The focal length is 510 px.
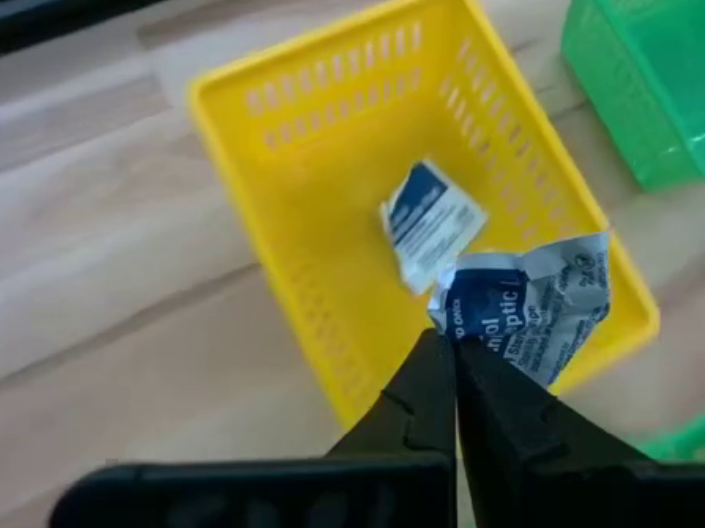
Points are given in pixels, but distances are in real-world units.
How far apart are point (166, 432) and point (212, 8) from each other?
19.7cm

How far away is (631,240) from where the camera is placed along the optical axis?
0.234 metres

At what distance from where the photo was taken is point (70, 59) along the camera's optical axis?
9.89 inches

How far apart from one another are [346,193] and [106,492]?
0.203m

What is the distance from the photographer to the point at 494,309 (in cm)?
10.5

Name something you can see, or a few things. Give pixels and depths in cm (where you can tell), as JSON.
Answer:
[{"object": "yellow mesh plastic tray", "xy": [283, 122]}, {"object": "crinkled blue-and-white foil sachet", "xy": [530, 308], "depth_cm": 10.5}]

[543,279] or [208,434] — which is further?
[208,434]

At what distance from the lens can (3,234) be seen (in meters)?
0.236

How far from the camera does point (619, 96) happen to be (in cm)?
21.4

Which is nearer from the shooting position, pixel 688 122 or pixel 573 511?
pixel 573 511

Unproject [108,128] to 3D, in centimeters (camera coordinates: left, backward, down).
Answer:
(10.9, -24.4, -6.1)

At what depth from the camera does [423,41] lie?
0.690 ft

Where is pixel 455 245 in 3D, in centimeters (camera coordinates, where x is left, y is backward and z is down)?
(-4.5, -22.0, -0.8)

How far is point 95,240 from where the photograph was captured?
9.21 inches

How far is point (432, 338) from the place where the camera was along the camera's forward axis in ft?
0.336

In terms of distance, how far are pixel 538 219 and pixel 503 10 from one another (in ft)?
0.403

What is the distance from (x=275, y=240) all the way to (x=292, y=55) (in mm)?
68

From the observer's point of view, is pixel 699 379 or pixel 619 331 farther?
pixel 699 379
